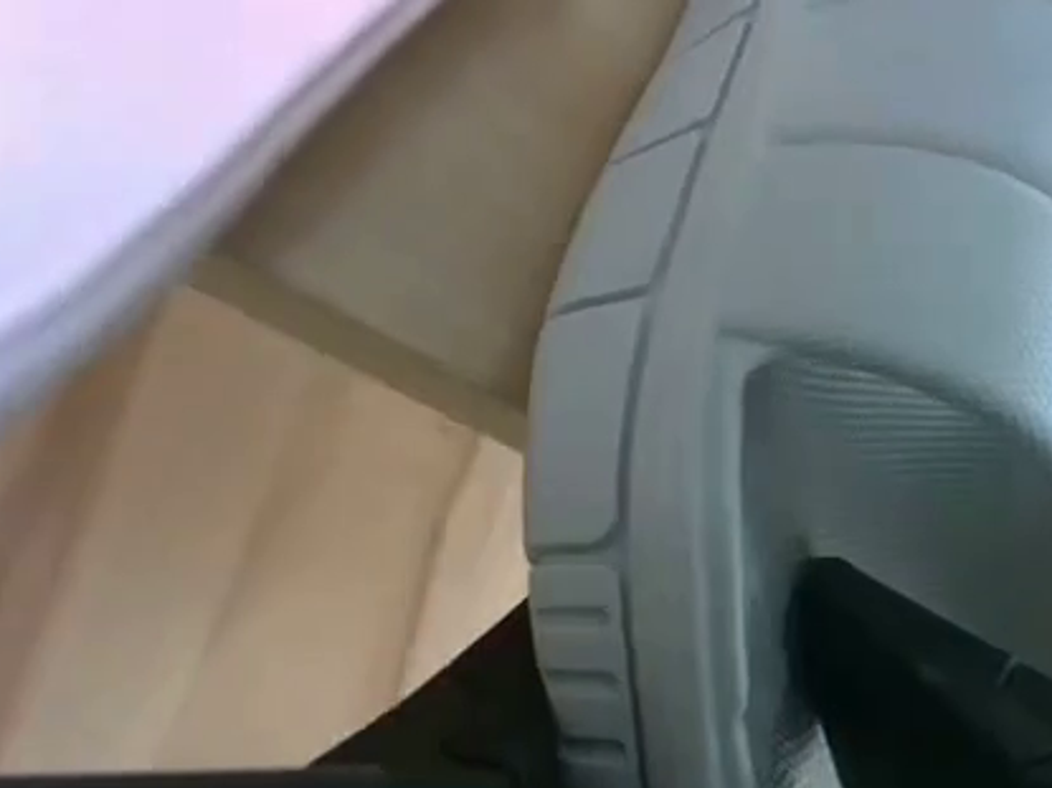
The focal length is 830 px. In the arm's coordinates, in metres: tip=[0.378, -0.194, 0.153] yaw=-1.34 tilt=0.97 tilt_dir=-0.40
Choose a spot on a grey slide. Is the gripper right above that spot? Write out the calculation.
Grey slide: pixel (888, 355)
Spot straight below the gripper: (289, 679)
Gap right in the picture ~ -0.010 m, ignoring height (the point only appears right of the landing spot because of the viewpoint)
Gap up in the picture ~ 0.017 m
Picture right, in the arm's axes = (cos(yaw), sin(yaw)) = (cos(-1.34), sin(-1.34)) = (0.229, -0.973)
Picture up, in the arm's axes = (-sin(yaw), cos(yaw)) = (0.973, 0.229)
Move = gap right * picture right + gap up * picture up = -0.010 * (0.229, -0.973) + 0.017 * (0.973, 0.229) = (0.014, 0.014) m
Goal = tip + move = (0.378, -0.194) + (0.014, 0.014) = (0.392, -0.180) m
Length of the move = sqrt(0.014**2 + 0.014**2) = 0.01980 m
Lined up (within 0.02 m)? 0.01980 < 0.02, so yes
